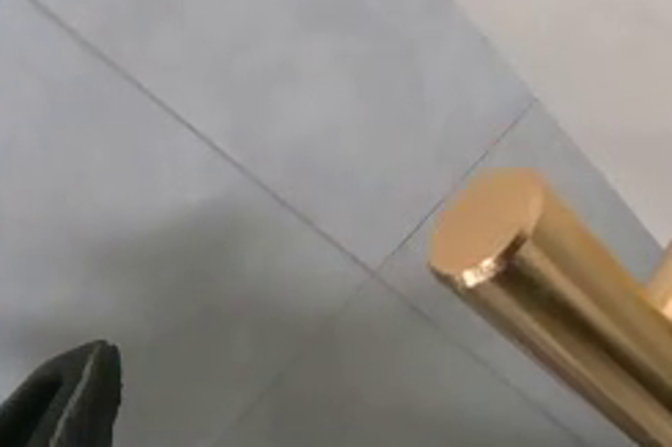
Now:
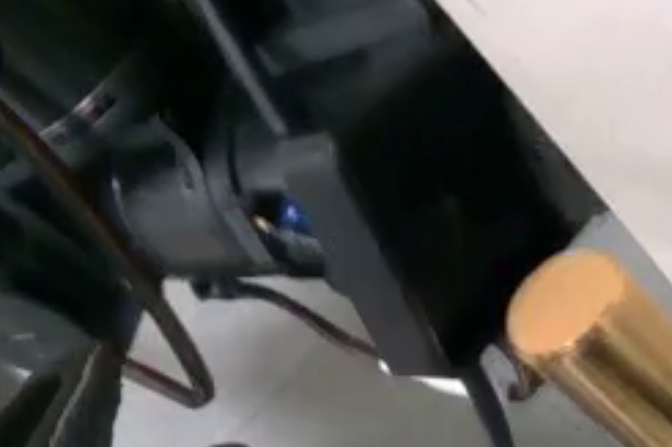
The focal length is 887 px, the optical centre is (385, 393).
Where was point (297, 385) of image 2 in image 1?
[263, 407]
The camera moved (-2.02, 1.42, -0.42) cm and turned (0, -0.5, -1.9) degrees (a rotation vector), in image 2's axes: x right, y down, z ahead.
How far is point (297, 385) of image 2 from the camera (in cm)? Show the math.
In image 1: (263, 407)
Lens distortion: small
Without the rotation = (263, 407) rotated by (0, 0.5, 1.9) degrees = (270, 403)
Parallax in x = 270 - 297 = -27 px
Pixels from centre = 270 - 385 = -115 px
Depth = (focal length · move right - pixels from centre · move ahead) / parallax = (887 · (-2.02) - (-115) · (-0.42)) / (-27) = (-1791.74 - 48.3) / (-27) = -1840.04 / (-27) = 68.1 cm
